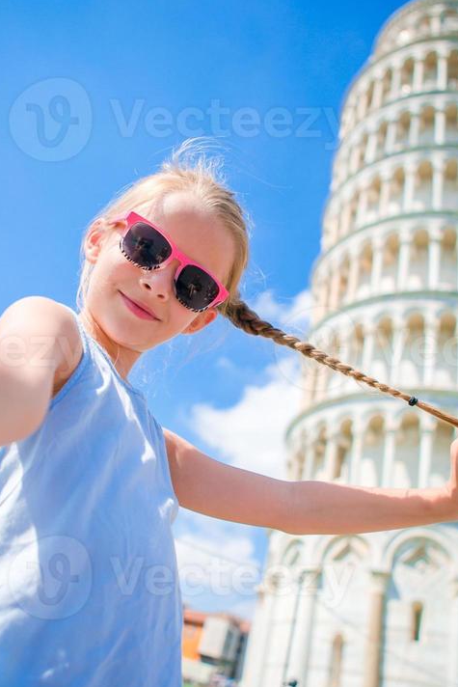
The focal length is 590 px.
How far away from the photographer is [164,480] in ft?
3.85

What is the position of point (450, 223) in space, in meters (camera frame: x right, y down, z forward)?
(8.37, -4.52, 22.29)

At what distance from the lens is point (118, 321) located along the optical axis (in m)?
1.21

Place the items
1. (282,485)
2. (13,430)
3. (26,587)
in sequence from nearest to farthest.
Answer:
(13,430)
(26,587)
(282,485)

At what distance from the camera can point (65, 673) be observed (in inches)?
32.1

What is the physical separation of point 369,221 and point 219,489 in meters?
23.7

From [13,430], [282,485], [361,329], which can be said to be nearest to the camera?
[13,430]

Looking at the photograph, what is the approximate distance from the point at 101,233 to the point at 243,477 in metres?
0.70

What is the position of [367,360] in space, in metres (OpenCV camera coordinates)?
(4.91, 0.61, 20.75)

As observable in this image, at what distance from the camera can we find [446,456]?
18.5 m

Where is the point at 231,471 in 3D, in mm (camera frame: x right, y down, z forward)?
(7, 328, 1496)

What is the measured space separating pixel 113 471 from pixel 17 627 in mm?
281

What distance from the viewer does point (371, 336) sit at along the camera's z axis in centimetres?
2123

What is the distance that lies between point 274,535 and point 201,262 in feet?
70.4

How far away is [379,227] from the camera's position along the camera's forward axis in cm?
2336

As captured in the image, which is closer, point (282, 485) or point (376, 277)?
point (282, 485)

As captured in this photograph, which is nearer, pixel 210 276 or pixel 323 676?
pixel 210 276

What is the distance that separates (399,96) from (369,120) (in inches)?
61.6

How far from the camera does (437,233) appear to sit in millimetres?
22261

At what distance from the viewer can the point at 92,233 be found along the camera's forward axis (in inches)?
56.6

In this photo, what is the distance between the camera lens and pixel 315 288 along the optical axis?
26440 mm

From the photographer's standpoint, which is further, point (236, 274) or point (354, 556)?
point (354, 556)

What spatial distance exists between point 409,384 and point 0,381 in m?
20.0
